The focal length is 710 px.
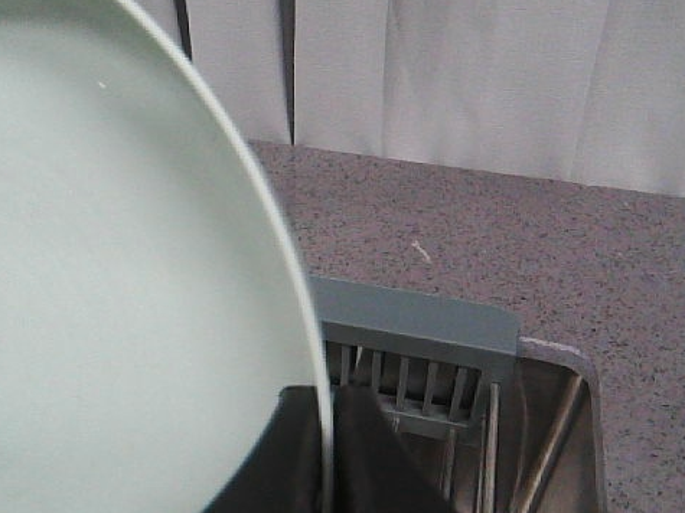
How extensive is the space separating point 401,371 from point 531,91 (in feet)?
0.770

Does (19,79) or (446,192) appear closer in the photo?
(19,79)

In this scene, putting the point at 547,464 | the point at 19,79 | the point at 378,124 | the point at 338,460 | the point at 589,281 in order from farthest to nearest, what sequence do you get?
the point at 378,124 → the point at 589,281 → the point at 547,464 → the point at 19,79 → the point at 338,460

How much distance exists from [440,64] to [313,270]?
0.627 ft

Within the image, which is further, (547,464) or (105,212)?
(547,464)

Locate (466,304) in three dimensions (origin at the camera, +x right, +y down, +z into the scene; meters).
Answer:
(0.076, 0.030, 0.434)

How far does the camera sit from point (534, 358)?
1.364 ft

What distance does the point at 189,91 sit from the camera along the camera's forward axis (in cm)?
11.4

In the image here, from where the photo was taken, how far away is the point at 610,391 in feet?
1.279

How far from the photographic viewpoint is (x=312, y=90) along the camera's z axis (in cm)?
54.9

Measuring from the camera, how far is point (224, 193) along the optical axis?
0.444ft

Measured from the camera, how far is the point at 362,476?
86mm

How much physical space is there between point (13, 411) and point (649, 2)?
47.6cm

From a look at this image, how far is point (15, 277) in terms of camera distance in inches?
6.27

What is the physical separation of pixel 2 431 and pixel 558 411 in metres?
0.309

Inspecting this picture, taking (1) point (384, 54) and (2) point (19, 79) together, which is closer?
(2) point (19, 79)

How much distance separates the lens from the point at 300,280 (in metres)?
0.113

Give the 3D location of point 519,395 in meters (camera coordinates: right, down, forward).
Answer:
(0.103, 0.082, 0.414)

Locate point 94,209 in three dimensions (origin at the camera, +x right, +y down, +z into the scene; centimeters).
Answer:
(-5.4, -1.0, 15.4)

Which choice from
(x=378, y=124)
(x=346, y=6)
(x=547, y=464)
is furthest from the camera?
(x=378, y=124)

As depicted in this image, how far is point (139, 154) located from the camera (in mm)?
150

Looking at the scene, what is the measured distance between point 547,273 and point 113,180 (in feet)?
1.198

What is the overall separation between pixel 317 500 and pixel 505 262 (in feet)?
1.307
